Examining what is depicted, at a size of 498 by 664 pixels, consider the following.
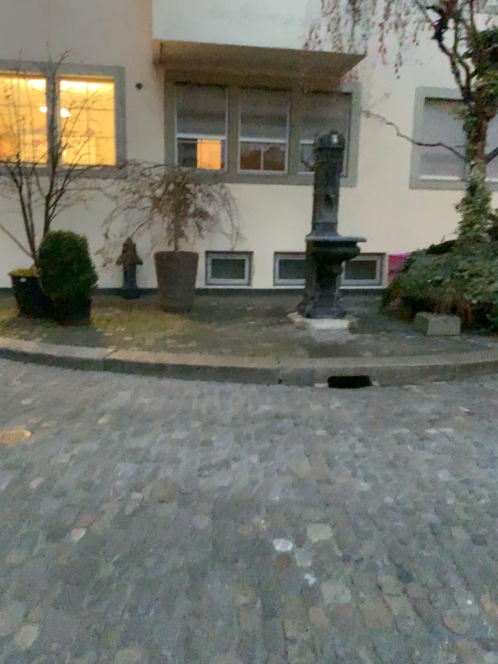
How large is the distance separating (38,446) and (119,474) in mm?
606

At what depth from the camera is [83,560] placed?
205 cm

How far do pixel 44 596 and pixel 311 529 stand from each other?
3.51 feet

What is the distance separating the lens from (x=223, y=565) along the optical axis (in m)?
2.06

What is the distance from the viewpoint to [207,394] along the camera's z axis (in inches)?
167

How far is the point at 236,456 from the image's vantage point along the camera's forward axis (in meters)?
3.06

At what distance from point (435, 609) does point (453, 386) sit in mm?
3131

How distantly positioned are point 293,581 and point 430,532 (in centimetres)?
72

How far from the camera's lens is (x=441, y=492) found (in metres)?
2.70

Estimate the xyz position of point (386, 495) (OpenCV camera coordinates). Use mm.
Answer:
(669, 824, 2652)

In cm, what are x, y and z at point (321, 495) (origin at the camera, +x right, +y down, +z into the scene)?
(35, 82, 263)

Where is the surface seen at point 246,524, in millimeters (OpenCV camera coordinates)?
(-7, 853, 2352)

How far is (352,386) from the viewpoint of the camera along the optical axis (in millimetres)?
4703

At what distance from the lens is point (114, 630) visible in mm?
1702

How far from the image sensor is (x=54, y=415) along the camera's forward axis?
140 inches

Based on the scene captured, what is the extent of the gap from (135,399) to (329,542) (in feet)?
6.98

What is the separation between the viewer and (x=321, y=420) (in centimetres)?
375

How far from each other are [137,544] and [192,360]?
2.83m
